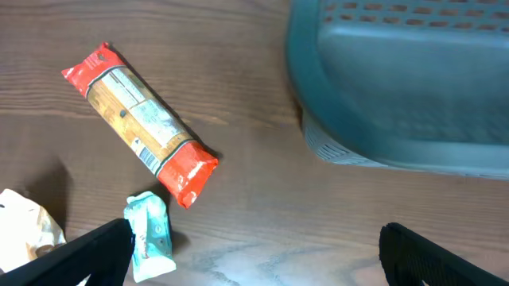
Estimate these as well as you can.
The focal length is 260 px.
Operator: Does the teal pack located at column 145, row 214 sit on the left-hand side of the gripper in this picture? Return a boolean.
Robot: true
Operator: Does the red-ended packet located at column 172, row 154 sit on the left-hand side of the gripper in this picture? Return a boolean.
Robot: true
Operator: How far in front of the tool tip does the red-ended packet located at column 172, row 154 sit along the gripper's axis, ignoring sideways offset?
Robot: Around 26.0 cm to go.
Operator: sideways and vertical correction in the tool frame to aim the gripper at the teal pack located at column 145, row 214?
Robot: The alignment correction needed for the teal pack located at column 145, row 214 in the gripper's frame is 15.2 cm left and 17.4 cm down.
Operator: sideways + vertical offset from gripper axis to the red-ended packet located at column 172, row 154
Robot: Move the gripper 12.2 cm left and 10.8 cm down.
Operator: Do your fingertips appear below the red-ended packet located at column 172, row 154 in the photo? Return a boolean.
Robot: True.
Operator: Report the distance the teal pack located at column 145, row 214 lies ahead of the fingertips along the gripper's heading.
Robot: 20.5 cm or so.
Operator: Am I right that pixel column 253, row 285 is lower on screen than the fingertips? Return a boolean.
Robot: True.
